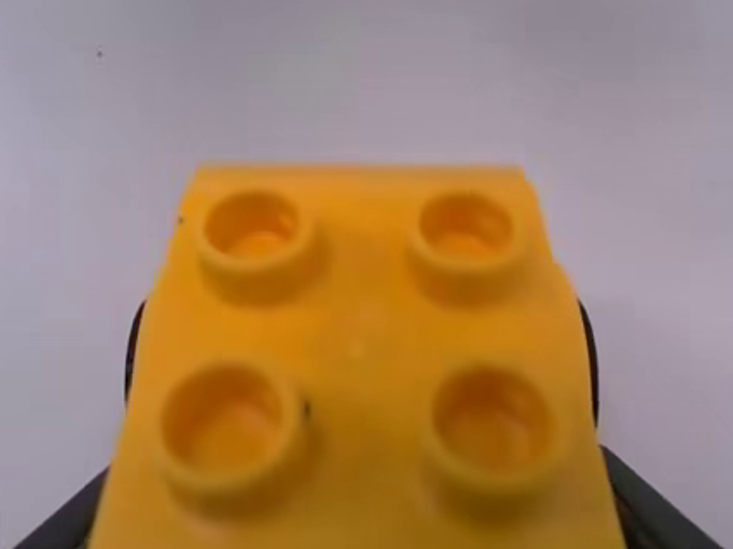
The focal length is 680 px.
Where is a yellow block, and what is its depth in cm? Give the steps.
Position in the image: (357, 463)
Edges: (128, 407), (589, 407)
Span in the image = 589 − 128 = 461 px
Real span ≈ 4.5 cm
Depth = focal length × real span / span in the image = 680 × 4.5 / 461 = 6.6 cm
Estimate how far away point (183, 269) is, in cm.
7.3
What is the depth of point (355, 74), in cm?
16.7
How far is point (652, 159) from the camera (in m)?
0.143
